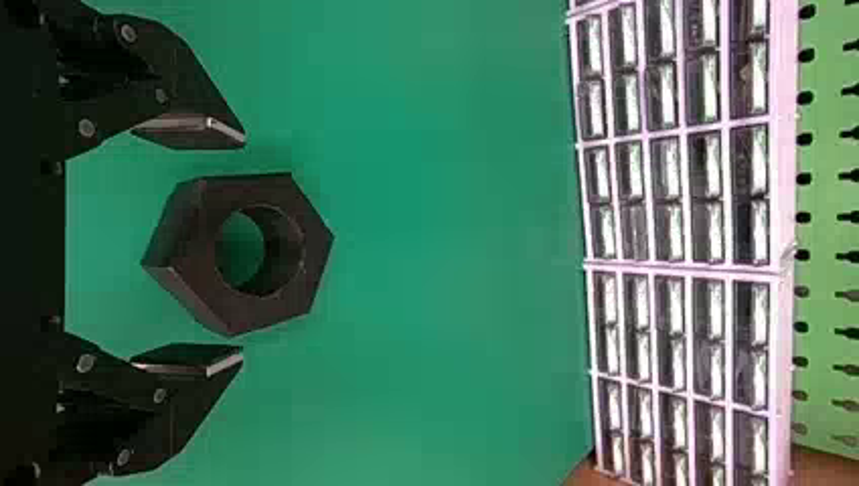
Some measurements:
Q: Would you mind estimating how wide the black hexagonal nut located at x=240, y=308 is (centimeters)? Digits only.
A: 9.2
